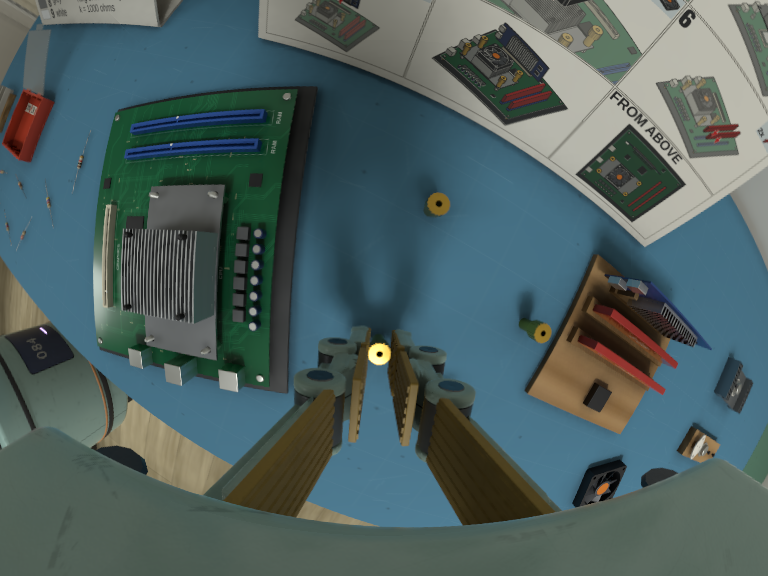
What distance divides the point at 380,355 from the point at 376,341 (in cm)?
1.0

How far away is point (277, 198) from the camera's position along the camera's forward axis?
0.688ft

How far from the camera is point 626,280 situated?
0.202m

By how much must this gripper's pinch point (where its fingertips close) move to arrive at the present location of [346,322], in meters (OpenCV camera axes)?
(-0.027, -0.019, 0.049)

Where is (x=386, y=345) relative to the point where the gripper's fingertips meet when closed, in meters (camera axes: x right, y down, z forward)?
(0.004, -0.008, 0.015)

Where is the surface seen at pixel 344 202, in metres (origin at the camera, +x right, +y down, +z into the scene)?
(-0.030, -0.065, 0.233)

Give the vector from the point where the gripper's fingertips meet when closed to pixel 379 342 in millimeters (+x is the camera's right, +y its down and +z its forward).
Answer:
(0, -10, 15)

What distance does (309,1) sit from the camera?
0.550 feet

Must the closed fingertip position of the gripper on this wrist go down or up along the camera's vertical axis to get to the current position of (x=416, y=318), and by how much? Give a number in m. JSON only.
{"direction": "up", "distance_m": 0.022}

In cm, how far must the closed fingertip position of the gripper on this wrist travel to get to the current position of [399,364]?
3.9

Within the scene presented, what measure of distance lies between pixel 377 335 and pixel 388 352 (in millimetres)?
31

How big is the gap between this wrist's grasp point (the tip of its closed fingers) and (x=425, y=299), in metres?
0.070

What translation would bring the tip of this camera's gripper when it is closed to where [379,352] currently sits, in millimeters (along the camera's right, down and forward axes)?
(-1, 0, 26)

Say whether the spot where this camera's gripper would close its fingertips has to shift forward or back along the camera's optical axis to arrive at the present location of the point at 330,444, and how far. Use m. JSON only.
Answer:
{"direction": "back", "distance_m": 0.085}

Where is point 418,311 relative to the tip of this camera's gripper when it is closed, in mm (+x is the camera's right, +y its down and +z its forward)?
(30, -28, 49)

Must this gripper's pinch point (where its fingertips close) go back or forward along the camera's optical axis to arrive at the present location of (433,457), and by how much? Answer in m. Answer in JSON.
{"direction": "back", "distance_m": 0.086}

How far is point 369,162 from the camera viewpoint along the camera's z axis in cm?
23.0

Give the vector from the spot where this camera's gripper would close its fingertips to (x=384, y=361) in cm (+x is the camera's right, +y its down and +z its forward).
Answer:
(0.3, 0.4, 1.5)

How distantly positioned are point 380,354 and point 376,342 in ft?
0.035

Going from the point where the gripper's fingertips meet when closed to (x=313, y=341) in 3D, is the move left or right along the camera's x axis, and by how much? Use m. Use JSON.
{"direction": "left", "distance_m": 0.053}
